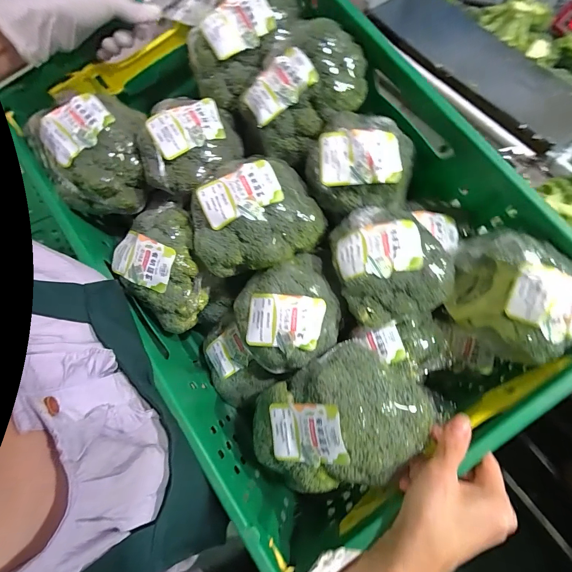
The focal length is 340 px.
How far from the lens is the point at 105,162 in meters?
0.365

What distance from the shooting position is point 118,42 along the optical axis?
38.7 centimetres

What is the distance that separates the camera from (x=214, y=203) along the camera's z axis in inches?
12.94

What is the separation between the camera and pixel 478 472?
0.883 ft

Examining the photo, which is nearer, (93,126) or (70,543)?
(70,543)

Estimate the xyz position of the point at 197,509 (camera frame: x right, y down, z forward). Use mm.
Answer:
(-78, 197, 298)

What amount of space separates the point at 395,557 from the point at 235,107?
18.64 inches

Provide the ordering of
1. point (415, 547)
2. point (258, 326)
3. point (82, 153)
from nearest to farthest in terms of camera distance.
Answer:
point (415, 547), point (258, 326), point (82, 153)

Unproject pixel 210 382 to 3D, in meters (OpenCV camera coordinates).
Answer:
(-0.092, 0.117, 0.409)

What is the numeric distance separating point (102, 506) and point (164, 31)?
50.2 cm

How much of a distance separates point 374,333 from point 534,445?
1.093 metres

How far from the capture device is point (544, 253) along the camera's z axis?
299 millimetres

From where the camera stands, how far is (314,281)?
1.096 ft

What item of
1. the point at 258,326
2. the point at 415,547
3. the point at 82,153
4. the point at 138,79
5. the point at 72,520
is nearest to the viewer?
the point at 72,520

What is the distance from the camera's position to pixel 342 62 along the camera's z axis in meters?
0.354

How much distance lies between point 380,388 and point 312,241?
0.518 ft

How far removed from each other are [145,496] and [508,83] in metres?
0.867

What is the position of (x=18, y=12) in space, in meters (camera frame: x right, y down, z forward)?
(-0.248, -0.254, 0.314)

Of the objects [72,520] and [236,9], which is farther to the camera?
[236,9]

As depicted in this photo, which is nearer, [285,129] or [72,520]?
[72,520]

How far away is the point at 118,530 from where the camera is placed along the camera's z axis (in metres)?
0.214

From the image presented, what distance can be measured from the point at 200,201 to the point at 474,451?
328 mm

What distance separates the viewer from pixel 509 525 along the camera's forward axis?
0.236 meters
